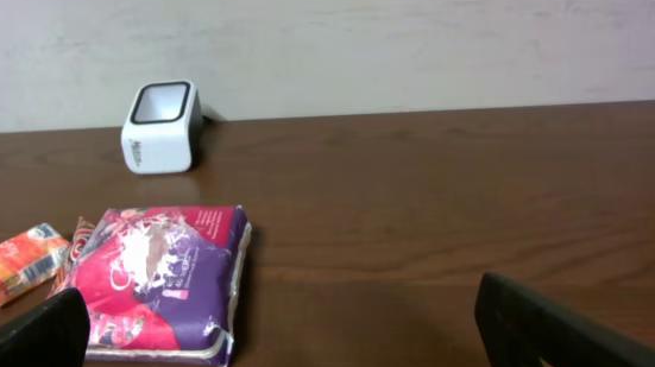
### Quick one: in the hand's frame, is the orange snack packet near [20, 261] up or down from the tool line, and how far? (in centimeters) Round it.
The TCP, moving up or down in the tool frame to center on the orange snack packet near [20, 261], needs to go 13 centimetres down.

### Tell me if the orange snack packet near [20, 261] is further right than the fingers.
no

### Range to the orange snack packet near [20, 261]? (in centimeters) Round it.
The camera is separated from the orange snack packet near [20, 261] by 33 centimetres.

